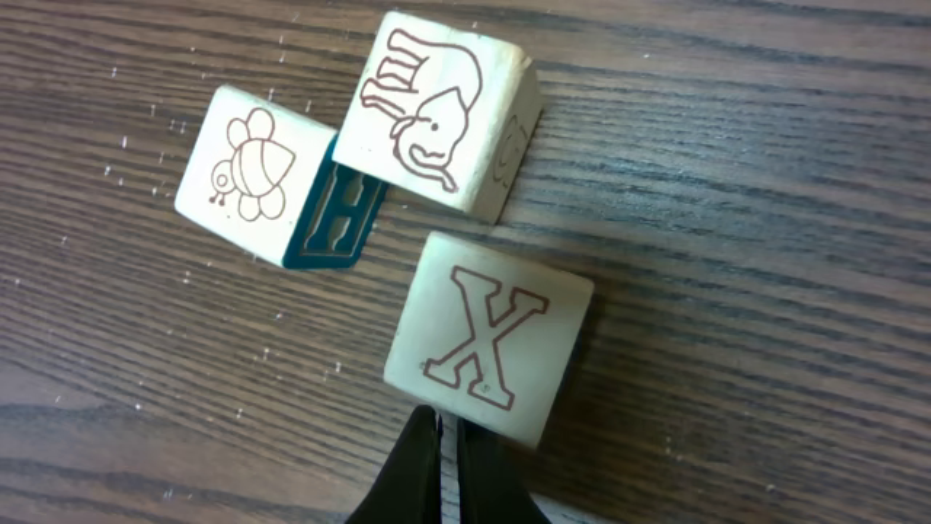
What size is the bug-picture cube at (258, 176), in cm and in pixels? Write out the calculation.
Real size ≈ 4.1 cm
Endpoints: (194, 150), (371, 224)
Size in pixels = √((371 − 194)² + (224 − 150)²) = 192 px
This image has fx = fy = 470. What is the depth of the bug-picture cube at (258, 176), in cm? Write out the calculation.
Depth = focal length × real size ÷ size in pixels = 470 × 4.1 ÷ 192 = 10.0 cm
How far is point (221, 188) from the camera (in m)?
0.097
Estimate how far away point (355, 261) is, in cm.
12.1
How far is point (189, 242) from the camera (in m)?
0.136
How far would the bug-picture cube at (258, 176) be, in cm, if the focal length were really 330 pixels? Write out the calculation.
Depth = focal length × real size ÷ size in pixels = 330 × 4.1 ÷ 192 = 7.0 cm
